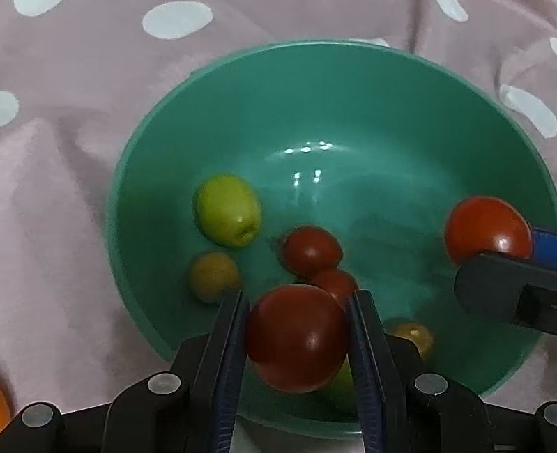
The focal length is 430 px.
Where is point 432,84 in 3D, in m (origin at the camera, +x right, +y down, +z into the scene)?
(0.088, -0.080, 0.225)

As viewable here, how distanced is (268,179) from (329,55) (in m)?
0.084

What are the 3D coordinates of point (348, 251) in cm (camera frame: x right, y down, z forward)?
(4.1, 1.5, 24.7)

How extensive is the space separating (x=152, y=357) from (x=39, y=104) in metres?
0.244

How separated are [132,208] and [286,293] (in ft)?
0.337

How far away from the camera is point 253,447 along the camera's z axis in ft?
0.536

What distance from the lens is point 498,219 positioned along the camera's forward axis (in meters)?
0.111

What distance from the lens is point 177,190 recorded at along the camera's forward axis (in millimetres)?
231

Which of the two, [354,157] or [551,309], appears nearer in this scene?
[551,309]

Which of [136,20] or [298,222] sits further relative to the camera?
[136,20]

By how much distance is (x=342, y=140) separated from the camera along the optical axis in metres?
0.271

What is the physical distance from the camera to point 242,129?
0.250 meters

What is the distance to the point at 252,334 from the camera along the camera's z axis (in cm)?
11.2

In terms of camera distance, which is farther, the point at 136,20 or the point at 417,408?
the point at 136,20

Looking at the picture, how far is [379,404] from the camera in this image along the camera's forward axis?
0.078m

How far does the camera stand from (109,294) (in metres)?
0.202

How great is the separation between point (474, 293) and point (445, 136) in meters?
0.158

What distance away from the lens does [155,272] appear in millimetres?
200

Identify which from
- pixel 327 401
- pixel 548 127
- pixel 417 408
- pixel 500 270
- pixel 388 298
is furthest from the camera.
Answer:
pixel 548 127

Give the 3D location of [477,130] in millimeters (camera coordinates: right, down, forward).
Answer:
(112, -52, 218)

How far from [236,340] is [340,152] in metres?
0.194

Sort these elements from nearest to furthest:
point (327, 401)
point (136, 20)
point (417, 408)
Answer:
point (417, 408), point (327, 401), point (136, 20)

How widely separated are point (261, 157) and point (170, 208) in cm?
7.0
